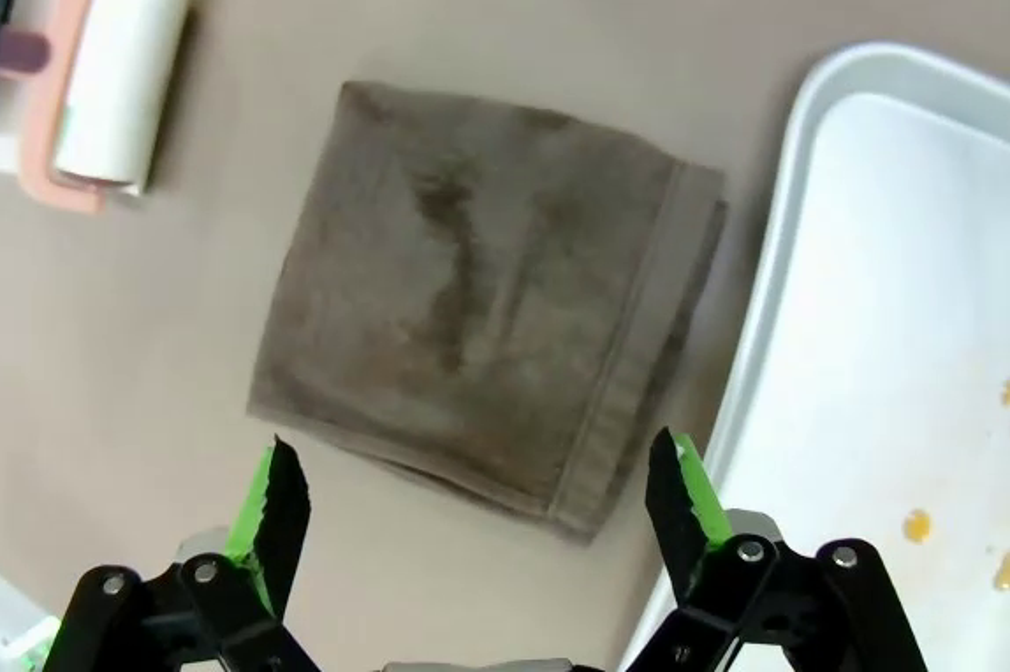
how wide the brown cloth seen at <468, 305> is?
16.9 centimeters

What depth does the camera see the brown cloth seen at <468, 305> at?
26.0 centimeters

